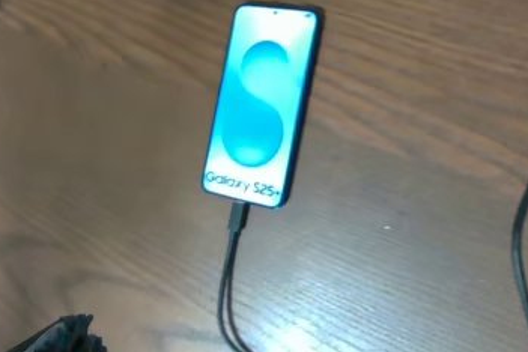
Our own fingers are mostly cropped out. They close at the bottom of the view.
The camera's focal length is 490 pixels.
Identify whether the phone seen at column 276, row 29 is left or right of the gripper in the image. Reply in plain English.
To reach the phone seen at column 276, row 29, the hand has to go left.
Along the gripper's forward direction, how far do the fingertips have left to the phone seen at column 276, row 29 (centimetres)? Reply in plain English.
The remaining forward travel before the fingers are even with the phone seen at column 276, row 29 is 32.4 cm.
